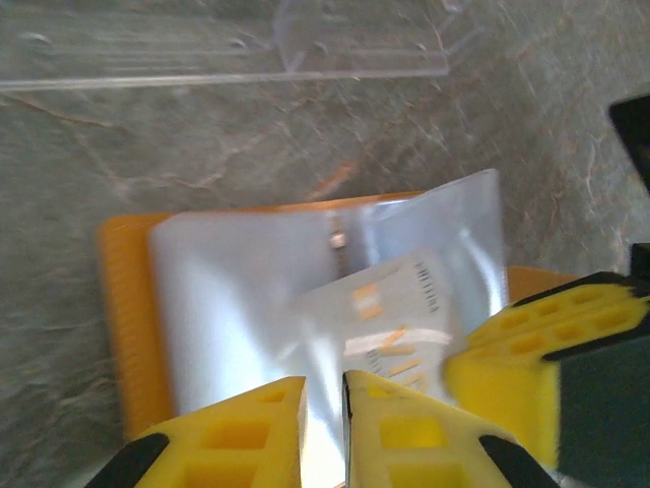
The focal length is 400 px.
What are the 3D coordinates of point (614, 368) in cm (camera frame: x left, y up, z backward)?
(-7.9, -3.3, -10.7)

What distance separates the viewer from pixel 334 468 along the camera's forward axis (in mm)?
136

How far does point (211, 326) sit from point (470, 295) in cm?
9.7

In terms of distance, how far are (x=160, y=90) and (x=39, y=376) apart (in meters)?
0.092

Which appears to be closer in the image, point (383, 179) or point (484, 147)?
point (383, 179)

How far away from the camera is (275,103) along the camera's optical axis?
0.153 meters

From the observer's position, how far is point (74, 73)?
118 mm

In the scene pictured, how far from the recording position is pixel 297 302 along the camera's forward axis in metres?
0.129

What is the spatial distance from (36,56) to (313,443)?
0.474 feet

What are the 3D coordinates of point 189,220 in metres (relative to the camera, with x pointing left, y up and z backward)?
(0.038, 0.007, -0.115)

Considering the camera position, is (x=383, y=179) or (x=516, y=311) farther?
(x=383, y=179)

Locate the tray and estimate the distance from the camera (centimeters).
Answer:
(203, 51), 14.0 centimeters

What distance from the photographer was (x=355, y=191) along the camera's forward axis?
0.167 metres

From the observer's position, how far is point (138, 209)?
0.402 ft

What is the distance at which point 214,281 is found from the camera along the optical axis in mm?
116

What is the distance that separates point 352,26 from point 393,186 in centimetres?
7.3

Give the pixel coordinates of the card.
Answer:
(391, 306)

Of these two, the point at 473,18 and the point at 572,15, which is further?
the point at 572,15

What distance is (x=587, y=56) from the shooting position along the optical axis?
29.9 centimetres
